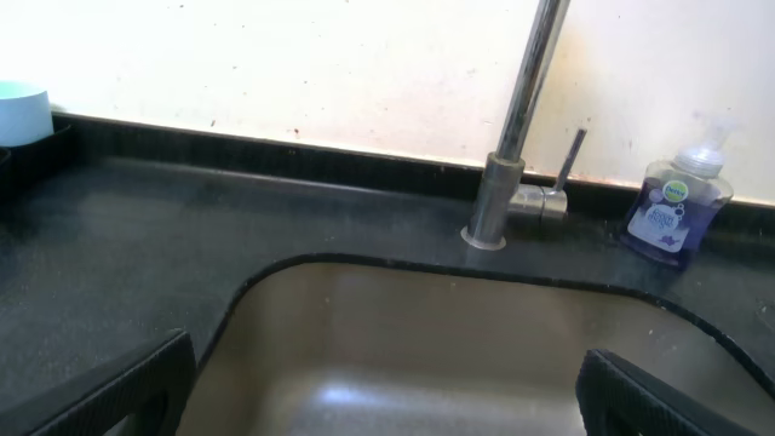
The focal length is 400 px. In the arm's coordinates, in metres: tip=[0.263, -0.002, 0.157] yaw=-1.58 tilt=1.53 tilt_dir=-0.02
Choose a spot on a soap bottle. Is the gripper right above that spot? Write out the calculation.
Soap bottle: pixel (684, 191)
Spot straight below the gripper: below the picture
Error right in the picture ≈ 0.309 m
Error up in the picture ≈ 0.301 m
Picture right, in the arm's axes = (cos(yaw), sin(yaw)) = (cos(-1.58), sin(-1.58)) = (-0.009, -1.000)
Picture up, in the arm's axes = (-sin(yaw), cos(yaw)) = (1.000, -0.009)
Move = error right × picture right + error up × picture up = 0.309 × (-0.009, -1.000) + 0.301 × (1.000, -0.009) = (0.298, -0.312) m
New position = tip + move = (0.263, -0.002) + (0.298, -0.312) = (0.561, -0.314) m
Length of the move = √(0.298² + (-0.312)²) = 0.431 m
Lined up (within 0.02 m)? 0.431 ≥ 0.02, so no
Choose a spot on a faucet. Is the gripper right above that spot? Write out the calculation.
Faucet: pixel (506, 198)
Spot straight below the gripper: below the picture
Error right in the picture ≈ 0.123 m
Error up in the picture ≈ 0.284 m
Picture right, in the arm's axes = (cos(yaw), sin(yaw)) = (cos(-1.58), sin(-1.58)) = (-0.009, -1.000)
Picture up, in the arm's axes = (-sin(yaw), cos(yaw)) = (1.000, -0.009)
Move = error right × picture right + error up × picture up = 0.123 × (-0.009, -1.000) + 0.284 × (1.000, -0.009) = (0.283, -0.126) m
New position = tip + move = (0.263, -0.002) + (0.283, -0.126) = (0.546, -0.128) m
Length of the move = √(0.283² + (-0.126)²) = 0.310 m
Lined up (within 0.02 m)? 0.310 ≥ 0.02, so no
